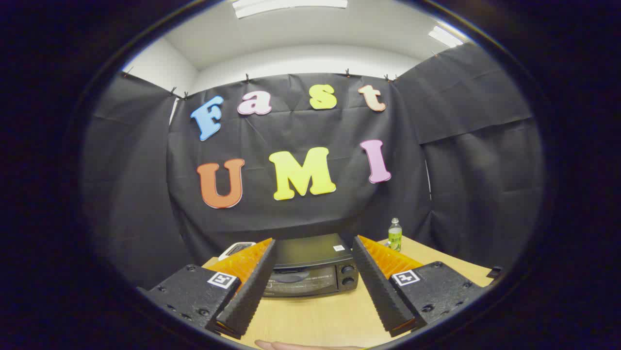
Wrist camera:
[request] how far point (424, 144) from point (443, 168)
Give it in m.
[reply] about 0.277 m
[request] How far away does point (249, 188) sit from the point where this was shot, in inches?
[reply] about 32.1 in
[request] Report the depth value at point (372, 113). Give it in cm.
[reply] about 106.2 cm
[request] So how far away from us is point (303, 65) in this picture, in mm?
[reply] about 1104 mm
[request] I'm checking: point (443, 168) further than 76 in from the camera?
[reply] no
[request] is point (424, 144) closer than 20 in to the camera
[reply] no
